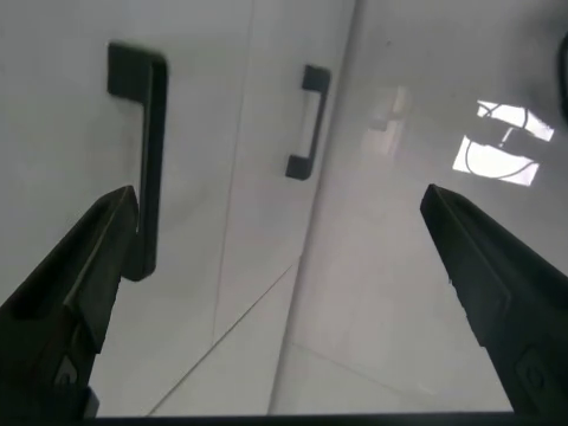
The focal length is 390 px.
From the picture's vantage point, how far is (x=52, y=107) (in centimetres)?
13.5

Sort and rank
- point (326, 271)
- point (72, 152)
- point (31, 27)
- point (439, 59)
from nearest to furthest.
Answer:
point (31, 27) < point (72, 152) < point (439, 59) < point (326, 271)

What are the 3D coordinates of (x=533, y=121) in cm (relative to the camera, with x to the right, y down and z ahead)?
(30.6, -11.3, 50.0)

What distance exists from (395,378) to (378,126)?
1.337 feet

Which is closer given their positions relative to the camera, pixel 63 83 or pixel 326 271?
pixel 63 83

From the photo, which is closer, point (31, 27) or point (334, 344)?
point (31, 27)

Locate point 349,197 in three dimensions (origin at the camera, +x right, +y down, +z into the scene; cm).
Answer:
(10.0, -2.5, 61.9)

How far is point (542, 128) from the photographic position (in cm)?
49.7

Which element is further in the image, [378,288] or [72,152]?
[378,288]

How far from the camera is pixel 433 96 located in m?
0.541

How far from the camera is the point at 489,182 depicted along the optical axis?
0.533 metres

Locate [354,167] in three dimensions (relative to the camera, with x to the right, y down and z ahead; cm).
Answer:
(10.5, -7.0, 60.6)

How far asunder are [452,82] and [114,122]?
1.601 feet

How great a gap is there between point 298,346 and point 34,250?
0.631 m

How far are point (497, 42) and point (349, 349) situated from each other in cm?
50.3

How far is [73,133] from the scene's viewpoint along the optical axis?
0.479ft

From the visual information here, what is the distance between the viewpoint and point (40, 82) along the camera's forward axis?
129 millimetres

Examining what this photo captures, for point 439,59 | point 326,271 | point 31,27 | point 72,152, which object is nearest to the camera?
point 31,27

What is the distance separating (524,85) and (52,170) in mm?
541

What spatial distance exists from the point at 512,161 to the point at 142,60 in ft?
1.656

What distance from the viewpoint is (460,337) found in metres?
0.589

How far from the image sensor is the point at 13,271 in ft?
0.454

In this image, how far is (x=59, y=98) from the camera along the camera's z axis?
0.449 ft
